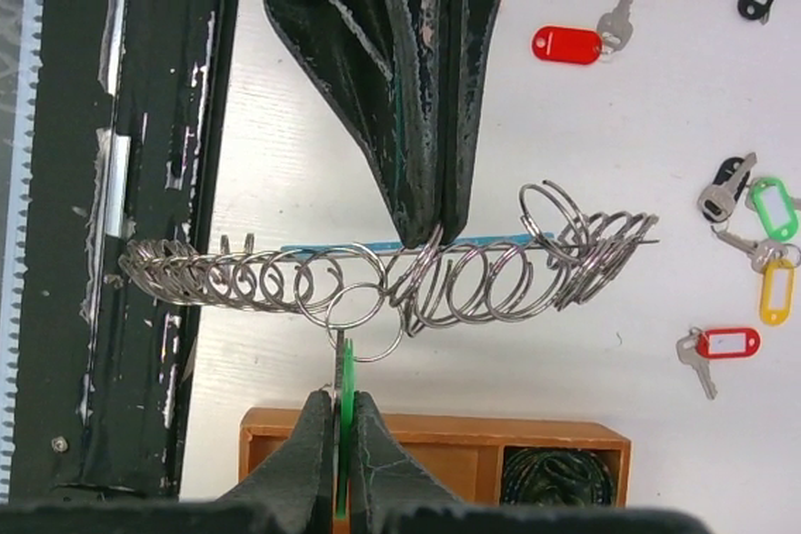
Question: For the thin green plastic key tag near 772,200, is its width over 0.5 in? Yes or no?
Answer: yes

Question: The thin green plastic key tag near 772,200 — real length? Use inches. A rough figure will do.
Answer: Best guess, 2 in.

